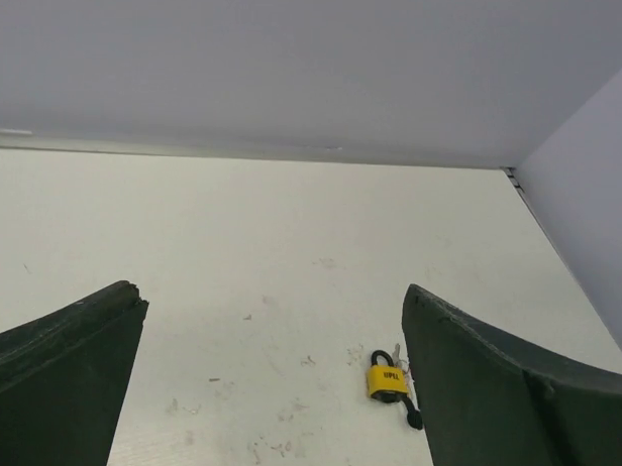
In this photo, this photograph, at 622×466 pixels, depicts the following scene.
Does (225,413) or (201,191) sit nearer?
(225,413)

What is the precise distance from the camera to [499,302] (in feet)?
2.438

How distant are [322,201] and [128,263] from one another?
0.328 metres

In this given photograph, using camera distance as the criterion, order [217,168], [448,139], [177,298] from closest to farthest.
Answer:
[177,298]
[217,168]
[448,139]

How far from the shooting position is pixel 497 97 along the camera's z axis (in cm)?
81.6

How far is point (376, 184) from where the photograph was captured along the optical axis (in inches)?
31.77

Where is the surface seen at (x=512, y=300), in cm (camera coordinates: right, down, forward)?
(34.1, 11.4, 75.9)

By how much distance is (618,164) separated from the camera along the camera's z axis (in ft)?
2.753

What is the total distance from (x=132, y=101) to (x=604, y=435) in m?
0.674

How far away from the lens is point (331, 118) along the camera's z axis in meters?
0.754

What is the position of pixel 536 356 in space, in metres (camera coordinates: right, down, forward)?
(0.044, 0.024, 0.088)

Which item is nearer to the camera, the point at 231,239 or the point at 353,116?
the point at 231,239

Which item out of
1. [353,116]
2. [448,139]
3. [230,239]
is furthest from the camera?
[448,139]

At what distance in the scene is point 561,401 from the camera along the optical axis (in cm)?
6.2

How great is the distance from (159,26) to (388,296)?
19.08 inches

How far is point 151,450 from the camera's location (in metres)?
0.433

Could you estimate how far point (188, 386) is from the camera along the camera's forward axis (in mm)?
484

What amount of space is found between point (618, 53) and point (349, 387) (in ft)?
2.454

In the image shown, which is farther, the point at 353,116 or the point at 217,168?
the point at 353,116

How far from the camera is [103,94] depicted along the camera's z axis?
597mm

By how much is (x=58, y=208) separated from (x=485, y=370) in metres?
0.594

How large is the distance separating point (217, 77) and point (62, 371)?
59.4cm

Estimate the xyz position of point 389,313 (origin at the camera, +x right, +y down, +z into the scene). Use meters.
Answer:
(0.114, 0.118, 0.648)
